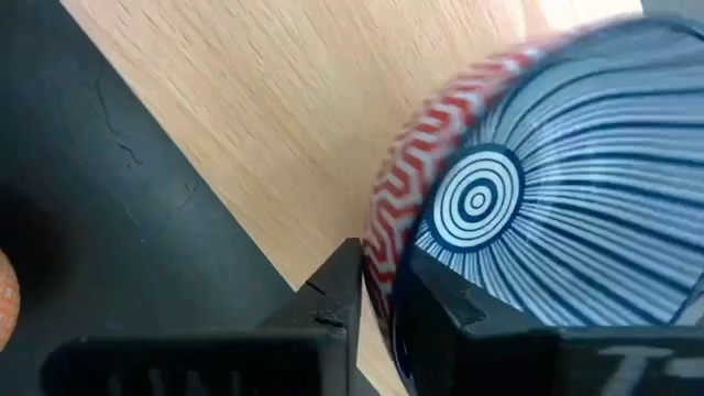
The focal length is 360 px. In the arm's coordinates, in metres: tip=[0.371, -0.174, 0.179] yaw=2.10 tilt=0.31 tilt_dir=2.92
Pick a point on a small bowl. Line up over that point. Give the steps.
Small bowl: at (528, 187)
Spot straight below the gripper: (358, 235)
Gap right in the image ≈ 0.049 m
Gap up in the image ≈ 0.022 m
Image right, in the arm's axes = (cos(yaw), sin(yaw)) = (cos(2.10), sin(2.10)) = (-0.505, 0.863)
Image up, in the arm's axes = (-sin(yaw), cos(yaw)) = (-0.863, -0.505)
Move = gap right * image right + gap up * image up = 0.049 * (-0.505, 0.863) + 0.022 * (-0.863, -0.505) = (-0.044, 0.031) m
New position = tip + move = (0.371, -0.174) + (-0.044, 0.031) = (0.327, -0.143) m
Length of the move = sqrt((-0.044)^2 + 0.031^2) = 0.054 m
Already lined up (within 0.02 m)? 0.054 >= 0.02, so no
